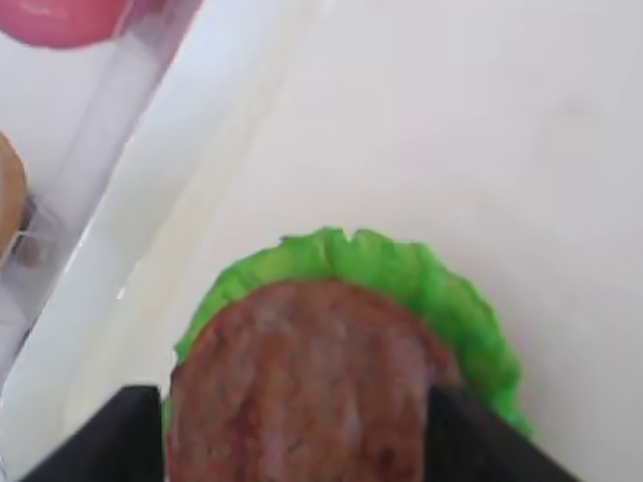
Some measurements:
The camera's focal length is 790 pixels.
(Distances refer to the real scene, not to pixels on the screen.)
1. Report the point-to-point distance between the spot at (8, 244) and the spot at (288, 455).
It comes to 181 millimetres.
2. How far into the scene is the spot at (288, 455), counting from the camera?
Somewhere near 215 millimetres.
3. Depth of the spot at (578, 169) from the viewer?
212 millimetres, roughly.
4. Measure the straight-line distance from the spot at (578, 169) to the spot at (585, 430).
Looks like 67 millimetres.
5. How far is the spot at (596, 15) to the spot at (436, 453)?
That's roughly 147 millimetres.
6. Ranking the spot at (596, 15) and the spot at (8, 244) by distance from the camera, which comes out farther?
That would be the spot at (8, 244).
7. What is the depth value of the spot at (585, 430)?
Somewhere near 203 millimetres.
